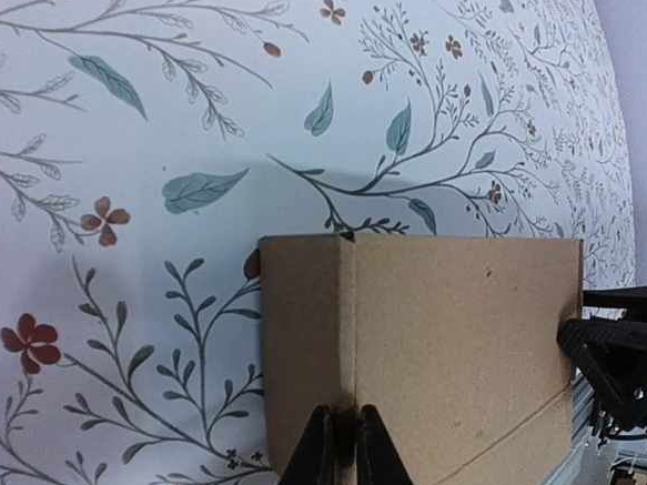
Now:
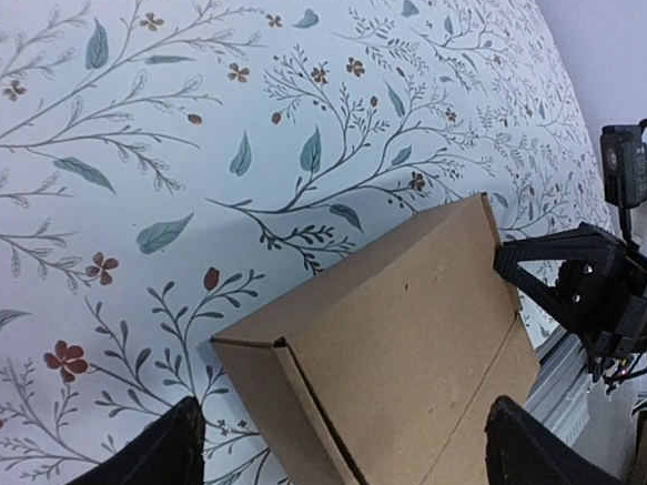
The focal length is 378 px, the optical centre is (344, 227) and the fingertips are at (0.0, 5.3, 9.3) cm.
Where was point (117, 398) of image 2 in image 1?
[95, 407]
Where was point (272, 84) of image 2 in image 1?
[368, 37]
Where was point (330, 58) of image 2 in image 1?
[430, 28]
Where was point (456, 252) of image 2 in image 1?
[542, 277]
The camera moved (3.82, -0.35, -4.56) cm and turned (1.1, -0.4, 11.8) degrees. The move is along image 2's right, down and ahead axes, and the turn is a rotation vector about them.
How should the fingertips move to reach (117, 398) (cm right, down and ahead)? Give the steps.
Same point in image 1: (95, 407)
Lens distortion: large, but it has little effect on this depth
With the camera's turn undone = (95, 407) rotated by (-1.1, 0.4, -11.8) degrees = (139, 463)
Disparity in y = 463 - 398 = 65 px
Pixels from centre = 463 - 227 = 236 px
Depth = (focal length × move down - pixels from centre × move ahead) / disparity = (378 × (-0.35) - 236 × (-4.56)) / 65 = (-132.3 - (-1076.16)) / 65 = 943.86 / 65 = 14.5 cm
Right of the camera ≈ -10.8 cm
Down from the camera ≈ 8.1 cm
From the fingertips = (right, down, depth) - fingertips = (-10.8, 8.1, 14.5) - (0.0, 5.3, 9.3) = (-10.8, 2.8, 5.2) cm
Between the fingers? no
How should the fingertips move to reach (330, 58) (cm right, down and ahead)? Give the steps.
Same point in image 1: (430, 28)
Lens distortion: too large to triangulate
Depth ≈ 24.9 cm
Right of the camera ≈ -1.0 cm
Down from the camera ≈ -11.9 cm
From the fingertips = (right, down, depth) - fingertips = (-1.0, -11.9, 24.9) - (0.0, 5.3, 9.3) = (-1.0, -17.2, 15.6) cm
Between the fingers? no
